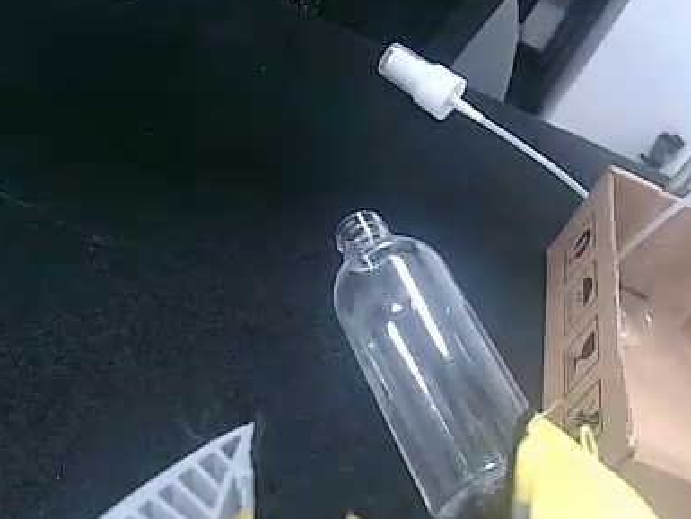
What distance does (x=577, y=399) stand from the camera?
264mm

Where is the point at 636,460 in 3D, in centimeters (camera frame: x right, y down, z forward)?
(8.1, 5.6, 22.4)

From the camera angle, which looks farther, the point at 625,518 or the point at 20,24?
the point at 20,24

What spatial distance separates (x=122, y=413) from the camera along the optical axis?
0.781 feet

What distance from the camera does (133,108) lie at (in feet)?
1.091

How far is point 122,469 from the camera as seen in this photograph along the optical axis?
8.90 inches

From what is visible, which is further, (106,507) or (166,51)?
(166,51)

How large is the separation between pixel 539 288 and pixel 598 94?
1634mm

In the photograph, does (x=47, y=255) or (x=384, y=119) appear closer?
(x=47, y=255)

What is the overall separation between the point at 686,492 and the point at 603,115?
1.758m

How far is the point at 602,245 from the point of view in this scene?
1.014 feet

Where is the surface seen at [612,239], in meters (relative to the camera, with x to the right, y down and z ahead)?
(0.099, -0.007, 0.302)

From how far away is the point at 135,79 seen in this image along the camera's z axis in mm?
345

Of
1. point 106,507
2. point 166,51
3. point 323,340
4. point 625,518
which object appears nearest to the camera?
point 625,518

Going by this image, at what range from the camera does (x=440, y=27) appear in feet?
1.609

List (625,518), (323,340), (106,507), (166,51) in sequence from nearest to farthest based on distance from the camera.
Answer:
1. (625,518)
2. (106,507)
3. (323,340)
4. (166,51)

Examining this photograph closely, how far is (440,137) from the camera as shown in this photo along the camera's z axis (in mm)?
400

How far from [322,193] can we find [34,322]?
133mm

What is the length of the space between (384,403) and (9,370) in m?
0.112

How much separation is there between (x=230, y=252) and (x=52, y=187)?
6.5 cm

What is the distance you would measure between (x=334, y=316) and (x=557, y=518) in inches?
7.51

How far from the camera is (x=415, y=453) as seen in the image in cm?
24.4

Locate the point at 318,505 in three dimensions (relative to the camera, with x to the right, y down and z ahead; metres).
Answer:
(-0.008, 0.073, 0.240)
